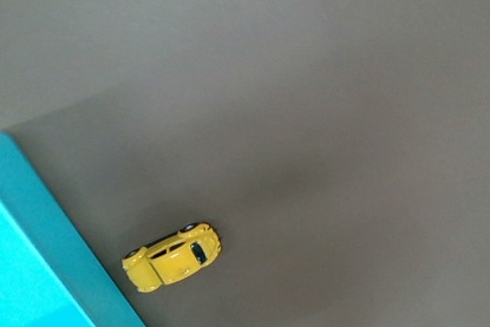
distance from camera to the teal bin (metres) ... 0.51
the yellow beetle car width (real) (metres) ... 0.05
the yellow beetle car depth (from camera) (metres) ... 0.48
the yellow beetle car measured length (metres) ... 0.10
